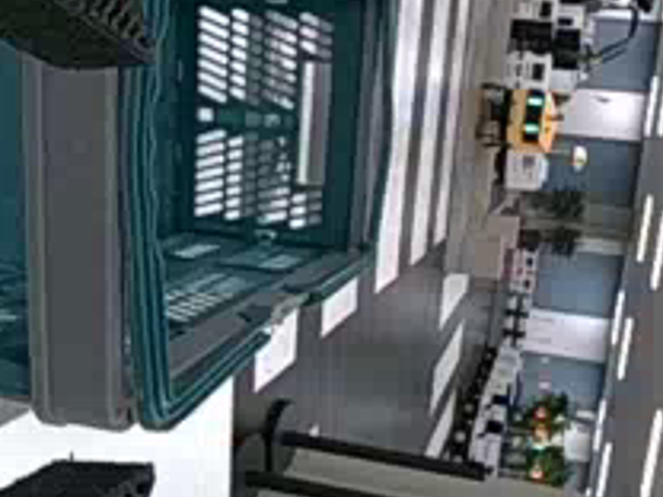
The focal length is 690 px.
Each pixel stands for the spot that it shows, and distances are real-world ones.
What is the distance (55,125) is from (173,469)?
43.7 centimetres

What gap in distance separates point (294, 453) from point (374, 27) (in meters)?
2.890

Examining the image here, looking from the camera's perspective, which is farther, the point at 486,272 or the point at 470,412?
the point at 470,412

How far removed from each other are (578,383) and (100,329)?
11.692m

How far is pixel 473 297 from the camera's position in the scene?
9.363m

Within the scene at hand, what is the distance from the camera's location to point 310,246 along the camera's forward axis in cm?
52.0

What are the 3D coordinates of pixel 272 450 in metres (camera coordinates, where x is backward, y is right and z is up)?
(-2.867, -0.234, -0.834)

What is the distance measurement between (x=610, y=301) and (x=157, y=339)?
1145.1 cm

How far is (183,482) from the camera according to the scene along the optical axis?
621 millimetres

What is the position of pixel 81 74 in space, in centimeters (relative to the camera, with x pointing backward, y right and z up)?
(-22.8, -7.7, 5.4)

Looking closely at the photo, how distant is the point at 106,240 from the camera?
0.233 metres

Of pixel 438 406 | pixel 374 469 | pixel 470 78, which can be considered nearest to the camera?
pixel 374 469

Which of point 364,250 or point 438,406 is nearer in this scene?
point 364,250

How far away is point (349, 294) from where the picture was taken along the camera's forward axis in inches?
146.09

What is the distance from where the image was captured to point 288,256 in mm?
496

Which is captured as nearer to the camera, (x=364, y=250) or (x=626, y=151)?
(x=364, y=250)

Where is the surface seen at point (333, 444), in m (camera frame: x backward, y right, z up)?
(-2.882, 0.013, -0.819)

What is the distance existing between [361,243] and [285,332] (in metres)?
2.443

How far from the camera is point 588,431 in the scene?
10.878m

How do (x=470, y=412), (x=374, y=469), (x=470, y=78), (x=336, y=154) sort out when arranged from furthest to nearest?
(x=470, y=412), (x=470, y=78), (x=374, y=469), (x=336, y=154)

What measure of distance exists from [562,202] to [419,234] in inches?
259.26

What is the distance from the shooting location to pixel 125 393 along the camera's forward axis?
0.245m

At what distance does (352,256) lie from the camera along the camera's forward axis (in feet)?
1.626
